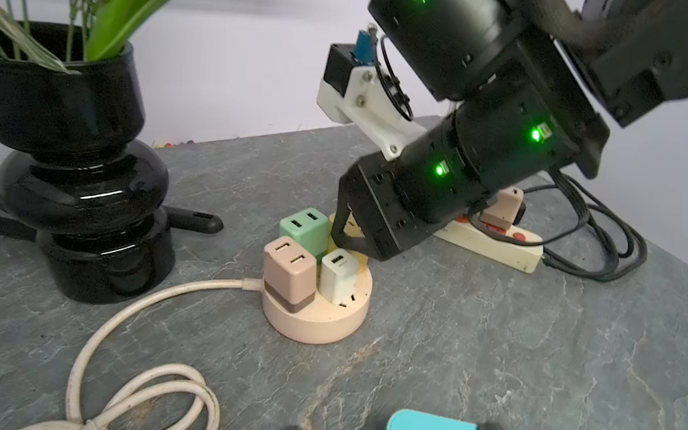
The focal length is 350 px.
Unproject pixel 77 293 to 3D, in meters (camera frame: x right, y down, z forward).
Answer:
(-0.215, 0.062, 0.312)

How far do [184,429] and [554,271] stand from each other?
1.388 ft

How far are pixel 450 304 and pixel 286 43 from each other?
1.530 feet

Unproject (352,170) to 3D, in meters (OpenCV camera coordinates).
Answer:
(0.007, -0.027, 0.240)

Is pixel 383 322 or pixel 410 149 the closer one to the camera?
pixel 410 149

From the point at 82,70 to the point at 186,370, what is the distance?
0.194m

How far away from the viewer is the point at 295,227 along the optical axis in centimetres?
30.8

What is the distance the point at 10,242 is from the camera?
0.364 m

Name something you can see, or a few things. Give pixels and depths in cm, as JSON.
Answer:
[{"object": "round pink socket", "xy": [318, 325], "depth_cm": 29.3}]

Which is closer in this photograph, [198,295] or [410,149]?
[410,149]

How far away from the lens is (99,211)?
27.8 cm

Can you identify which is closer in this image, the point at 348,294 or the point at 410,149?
the point at 410,149

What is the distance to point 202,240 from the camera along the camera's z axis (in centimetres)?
39.7

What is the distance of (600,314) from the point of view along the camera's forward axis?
1.222 feet

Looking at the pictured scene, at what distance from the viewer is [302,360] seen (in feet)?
0.962

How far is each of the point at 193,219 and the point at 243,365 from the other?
0.160 m

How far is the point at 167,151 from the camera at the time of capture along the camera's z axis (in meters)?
0.531

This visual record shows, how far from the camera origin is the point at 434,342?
32.0 centimetres
